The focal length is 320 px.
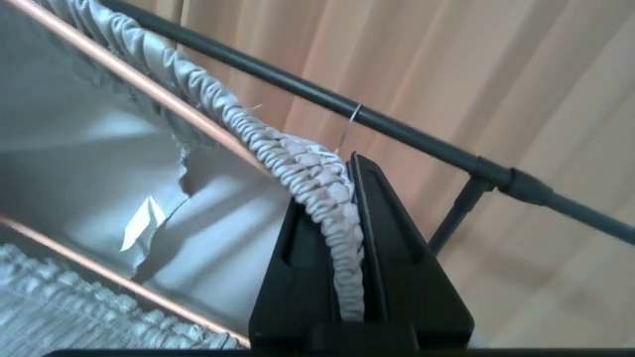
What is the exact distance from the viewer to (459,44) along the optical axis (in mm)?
501

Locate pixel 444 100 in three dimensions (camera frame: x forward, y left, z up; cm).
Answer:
(54.2, -21.5, 13.4)

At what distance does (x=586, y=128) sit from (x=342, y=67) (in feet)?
1.34

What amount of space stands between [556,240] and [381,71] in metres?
0.46

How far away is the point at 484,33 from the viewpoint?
0.49 metres

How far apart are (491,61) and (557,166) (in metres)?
0.22

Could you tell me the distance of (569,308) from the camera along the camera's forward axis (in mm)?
664

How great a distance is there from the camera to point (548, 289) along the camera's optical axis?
0.66m

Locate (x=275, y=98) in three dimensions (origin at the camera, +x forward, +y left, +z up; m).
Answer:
(0.607, 0.078, 0.154)

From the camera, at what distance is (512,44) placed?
0.49 m

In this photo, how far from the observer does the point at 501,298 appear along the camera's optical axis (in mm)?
693

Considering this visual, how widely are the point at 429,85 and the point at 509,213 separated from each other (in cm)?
29.2

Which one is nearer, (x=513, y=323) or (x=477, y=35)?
(x=477, y=35)

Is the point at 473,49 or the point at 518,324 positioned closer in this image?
the point at 473,49

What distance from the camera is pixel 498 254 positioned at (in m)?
0.65

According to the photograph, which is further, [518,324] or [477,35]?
[518,324]

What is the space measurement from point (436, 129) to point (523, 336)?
21.06 inches

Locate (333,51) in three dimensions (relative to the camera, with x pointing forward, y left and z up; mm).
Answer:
(542, -29, 218)

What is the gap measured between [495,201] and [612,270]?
26.2 cm

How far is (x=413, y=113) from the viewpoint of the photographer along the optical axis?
56.1 centimetres

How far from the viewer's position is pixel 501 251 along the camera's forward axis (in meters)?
0.64
